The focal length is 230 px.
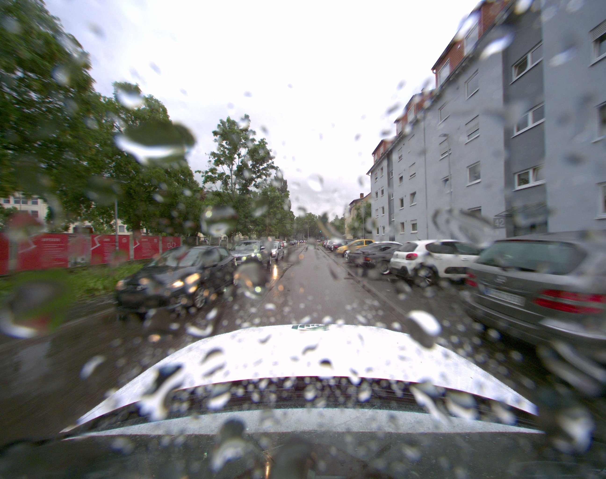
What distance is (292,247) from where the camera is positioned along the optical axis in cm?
6918

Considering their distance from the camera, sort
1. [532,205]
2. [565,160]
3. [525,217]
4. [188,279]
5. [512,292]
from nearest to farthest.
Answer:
1. [512,292]
2. [188,279]
3. [565,160]
4. [532,205]
5. [525,217]

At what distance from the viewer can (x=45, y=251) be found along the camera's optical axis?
8.89m

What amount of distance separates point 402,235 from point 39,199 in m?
26.6

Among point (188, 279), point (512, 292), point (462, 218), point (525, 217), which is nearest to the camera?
point (512, 292)

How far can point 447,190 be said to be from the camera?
17681 mm

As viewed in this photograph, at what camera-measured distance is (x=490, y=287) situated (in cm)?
305

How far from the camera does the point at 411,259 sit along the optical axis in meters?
7.19

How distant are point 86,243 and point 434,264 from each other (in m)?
14.7

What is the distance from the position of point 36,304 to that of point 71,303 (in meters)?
0.58

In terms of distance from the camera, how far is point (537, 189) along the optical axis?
1056 cm

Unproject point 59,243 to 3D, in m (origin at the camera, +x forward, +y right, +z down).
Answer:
(9.46, -10.32, 0.22)

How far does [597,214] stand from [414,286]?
7.54 m

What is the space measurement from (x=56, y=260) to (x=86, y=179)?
4394mm

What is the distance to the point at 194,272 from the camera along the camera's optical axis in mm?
4928

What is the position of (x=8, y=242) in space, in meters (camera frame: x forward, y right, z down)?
(7.83, -10.31, 0.14)

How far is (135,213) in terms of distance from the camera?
57.7 feet

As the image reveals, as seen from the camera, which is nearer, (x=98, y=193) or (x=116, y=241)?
(x=116, y=241)

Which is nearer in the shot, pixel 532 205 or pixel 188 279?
pixel 188 279

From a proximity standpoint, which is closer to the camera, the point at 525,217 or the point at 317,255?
the point at 525,217

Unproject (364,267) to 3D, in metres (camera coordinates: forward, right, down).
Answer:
(10.06, 2.54, 1.27)

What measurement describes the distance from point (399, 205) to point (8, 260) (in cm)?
2814

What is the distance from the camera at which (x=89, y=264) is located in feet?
35.0
